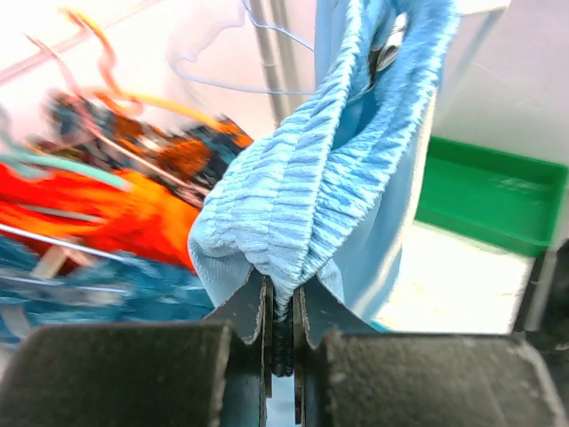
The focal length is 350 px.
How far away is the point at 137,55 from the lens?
0.63 metres

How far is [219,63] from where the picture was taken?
78.7 cm

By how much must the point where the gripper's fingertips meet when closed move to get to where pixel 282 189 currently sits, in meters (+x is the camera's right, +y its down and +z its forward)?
(-0.001, -0.026, -0.045)

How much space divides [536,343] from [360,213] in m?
0.65

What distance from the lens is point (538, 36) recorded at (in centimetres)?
62.9

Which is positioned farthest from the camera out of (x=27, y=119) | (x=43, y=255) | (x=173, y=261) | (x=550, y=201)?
(x=550, y=201)

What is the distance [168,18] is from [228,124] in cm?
38.6

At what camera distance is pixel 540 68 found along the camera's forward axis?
660mm

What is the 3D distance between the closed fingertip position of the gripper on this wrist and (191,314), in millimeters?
256

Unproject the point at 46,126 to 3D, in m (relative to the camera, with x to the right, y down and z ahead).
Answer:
(-0.338, -0.122, 0.480)

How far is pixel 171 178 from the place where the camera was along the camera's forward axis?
1.281 feet

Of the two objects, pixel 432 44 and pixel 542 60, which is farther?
pixel 542 60

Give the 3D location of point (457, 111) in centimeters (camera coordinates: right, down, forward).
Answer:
(39.4, -24.2, 81.3)

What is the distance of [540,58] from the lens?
65.0 centimetres

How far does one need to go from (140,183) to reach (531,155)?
0.84 meters

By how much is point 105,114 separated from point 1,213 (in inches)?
6.28

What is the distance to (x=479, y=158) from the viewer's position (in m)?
0.84

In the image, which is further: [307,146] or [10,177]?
[10,177]

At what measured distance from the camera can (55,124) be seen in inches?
18.32

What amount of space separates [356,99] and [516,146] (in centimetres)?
84.5

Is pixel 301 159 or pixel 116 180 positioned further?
pixel 116 180

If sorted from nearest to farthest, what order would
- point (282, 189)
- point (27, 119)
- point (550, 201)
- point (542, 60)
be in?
point (282, 189)
point (27, 119)
point (542, 60)
point (550, 201)

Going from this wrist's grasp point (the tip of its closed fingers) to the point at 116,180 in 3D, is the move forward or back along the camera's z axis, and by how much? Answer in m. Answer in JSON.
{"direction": "forward", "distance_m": 0.161}

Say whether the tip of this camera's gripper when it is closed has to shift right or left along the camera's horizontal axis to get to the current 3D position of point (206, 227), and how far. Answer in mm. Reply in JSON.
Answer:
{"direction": "left", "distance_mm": 28}

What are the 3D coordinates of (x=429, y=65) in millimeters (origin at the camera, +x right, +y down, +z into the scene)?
(43, -46, 107)

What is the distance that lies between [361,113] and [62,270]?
1.244 feet

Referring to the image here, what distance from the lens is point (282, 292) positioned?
0.321 ft
